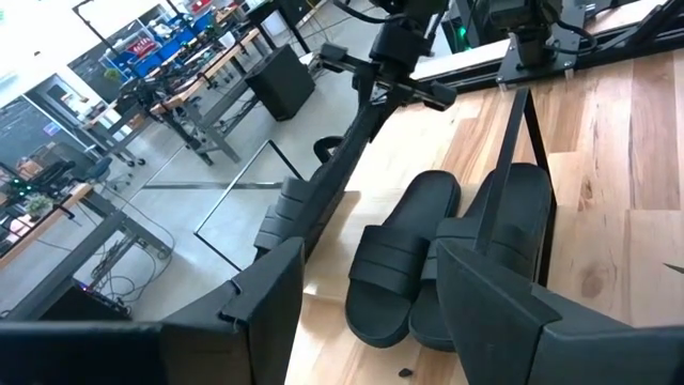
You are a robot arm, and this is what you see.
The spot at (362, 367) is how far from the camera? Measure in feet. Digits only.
1.4
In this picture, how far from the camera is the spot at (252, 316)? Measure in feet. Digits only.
0.2
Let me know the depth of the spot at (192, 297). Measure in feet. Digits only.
8.0
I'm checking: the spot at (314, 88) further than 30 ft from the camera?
No
